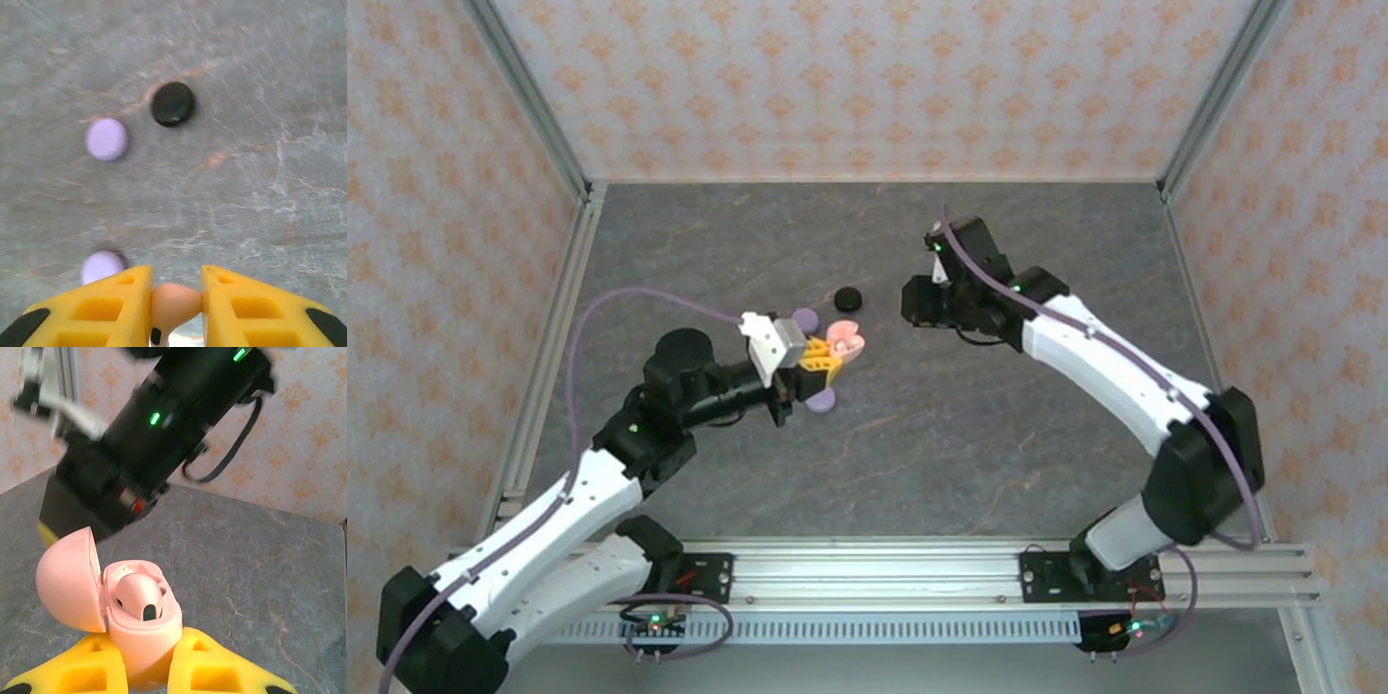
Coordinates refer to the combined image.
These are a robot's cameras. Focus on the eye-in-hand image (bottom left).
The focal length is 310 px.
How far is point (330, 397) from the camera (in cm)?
57.7
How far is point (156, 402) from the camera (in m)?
0.19
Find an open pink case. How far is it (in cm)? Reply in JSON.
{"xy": [131, 628], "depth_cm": 7.6}
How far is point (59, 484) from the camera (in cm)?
20.6
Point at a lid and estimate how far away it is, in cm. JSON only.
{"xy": [72, 579], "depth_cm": 7.4}
